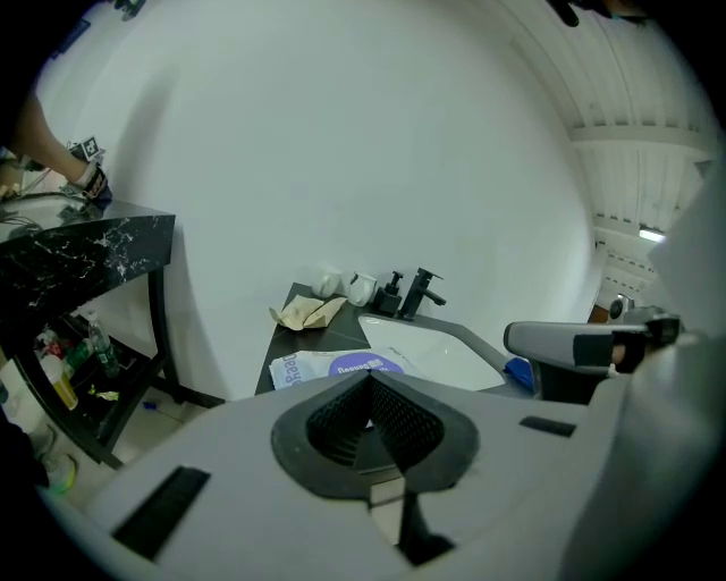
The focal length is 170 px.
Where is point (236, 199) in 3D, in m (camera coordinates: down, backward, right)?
(-0.241, -0.373, -0.348)

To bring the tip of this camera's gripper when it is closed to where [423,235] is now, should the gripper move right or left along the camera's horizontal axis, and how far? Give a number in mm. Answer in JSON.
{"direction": "right", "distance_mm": 197}

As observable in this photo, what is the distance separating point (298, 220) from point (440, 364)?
55.2 cm

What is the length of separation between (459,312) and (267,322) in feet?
2.620

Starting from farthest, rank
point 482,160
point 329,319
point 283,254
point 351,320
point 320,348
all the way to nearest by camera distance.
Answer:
point 482,160 → point 283,254 → point 351,320 → point 329,319 → point 320,348

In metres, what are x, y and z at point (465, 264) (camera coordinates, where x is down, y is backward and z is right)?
(-0.093, -0.650, 0.423)

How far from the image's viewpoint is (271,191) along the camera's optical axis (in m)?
0.395

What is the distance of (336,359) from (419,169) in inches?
22.99

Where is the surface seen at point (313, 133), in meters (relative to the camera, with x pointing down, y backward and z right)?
(-0.425, -0.367, -0.139)

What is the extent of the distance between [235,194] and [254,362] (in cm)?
57.0

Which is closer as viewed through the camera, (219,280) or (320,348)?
(320,348)

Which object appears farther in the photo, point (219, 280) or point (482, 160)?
point (482, 160)

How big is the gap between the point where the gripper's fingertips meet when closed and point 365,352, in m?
0.146

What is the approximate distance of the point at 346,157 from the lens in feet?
1.360

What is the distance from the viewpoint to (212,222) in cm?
37.3

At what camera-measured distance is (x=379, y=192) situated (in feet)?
1.552

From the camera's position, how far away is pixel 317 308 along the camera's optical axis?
35.0 centimetres

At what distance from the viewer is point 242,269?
44.2cm

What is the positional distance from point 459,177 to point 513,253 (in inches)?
20.70

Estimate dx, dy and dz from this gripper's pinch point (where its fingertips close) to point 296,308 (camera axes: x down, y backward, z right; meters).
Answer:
(-0.016, -0.187, -0.130)

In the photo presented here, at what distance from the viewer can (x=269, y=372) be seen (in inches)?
7.05

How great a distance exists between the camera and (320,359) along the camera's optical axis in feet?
0.667

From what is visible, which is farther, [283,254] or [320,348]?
[283,254]

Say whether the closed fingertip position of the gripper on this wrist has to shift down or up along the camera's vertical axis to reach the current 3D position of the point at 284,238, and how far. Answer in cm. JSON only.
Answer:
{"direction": "up", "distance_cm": 19.1}

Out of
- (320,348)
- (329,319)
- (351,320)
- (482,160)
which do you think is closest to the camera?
(320,348)

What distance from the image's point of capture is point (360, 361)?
0.223 meters

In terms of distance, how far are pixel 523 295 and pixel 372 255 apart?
1.085 m
